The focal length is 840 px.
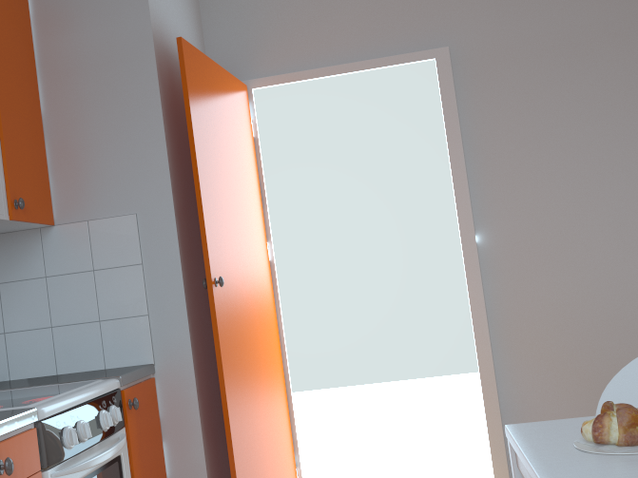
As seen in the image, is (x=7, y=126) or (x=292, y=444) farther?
(x=292, y=444)

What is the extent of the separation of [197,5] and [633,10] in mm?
1960

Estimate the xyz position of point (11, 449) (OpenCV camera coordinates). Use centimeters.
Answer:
(-70, 48, 189)

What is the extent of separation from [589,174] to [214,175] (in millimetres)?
1695

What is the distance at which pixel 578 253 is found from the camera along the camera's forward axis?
3.78 meters

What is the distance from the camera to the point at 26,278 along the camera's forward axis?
3.08 metres

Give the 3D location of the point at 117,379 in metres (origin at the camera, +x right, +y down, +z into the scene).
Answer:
(-0.64, 0.45, 2.64)

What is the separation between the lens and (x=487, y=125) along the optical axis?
3.84m

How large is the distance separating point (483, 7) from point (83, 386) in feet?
8.19

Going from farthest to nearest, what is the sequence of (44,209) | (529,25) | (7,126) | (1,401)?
(529,25)
(44,209)
(7,126)
(1,401)

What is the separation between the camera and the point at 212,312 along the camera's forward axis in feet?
9.81

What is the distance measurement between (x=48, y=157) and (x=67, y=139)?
0.32ft

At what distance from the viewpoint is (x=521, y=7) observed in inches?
151

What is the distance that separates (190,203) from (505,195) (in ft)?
4.72

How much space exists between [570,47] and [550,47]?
8cm

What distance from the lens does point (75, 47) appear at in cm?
309

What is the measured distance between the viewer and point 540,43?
12.6ft

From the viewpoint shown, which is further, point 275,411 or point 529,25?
point 529,25

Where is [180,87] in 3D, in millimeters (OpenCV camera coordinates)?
(-561, -610, 3379)

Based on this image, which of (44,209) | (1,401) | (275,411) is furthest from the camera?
(275,411)

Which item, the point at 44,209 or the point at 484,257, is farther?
the point at 484,257

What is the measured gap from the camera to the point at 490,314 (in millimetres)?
3806

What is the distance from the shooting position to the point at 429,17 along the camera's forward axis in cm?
388
